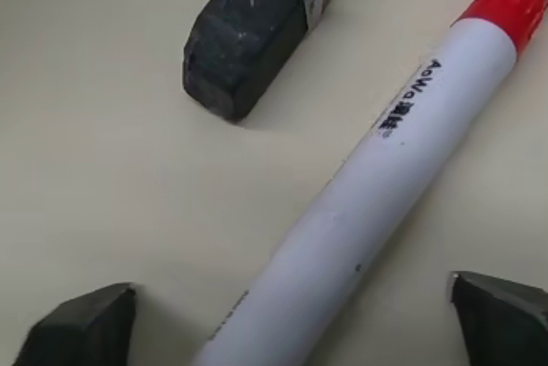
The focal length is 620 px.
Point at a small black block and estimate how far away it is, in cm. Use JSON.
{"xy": [256, 16], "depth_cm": 10.1}
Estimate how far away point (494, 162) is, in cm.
10.9
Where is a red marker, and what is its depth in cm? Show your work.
Position in the image: (349, 217)
Edges: (325, 189), (390, 238)
Span in the image = sqrt((390 - 325)^2 + (238 - 189)^2) = 81 px
Real span: about 1.3 cm
Depth = focal length * real span / span in the image = 620 * 1.3 / 81 = 10.0 cm
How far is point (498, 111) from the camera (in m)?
0.112
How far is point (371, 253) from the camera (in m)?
0.096
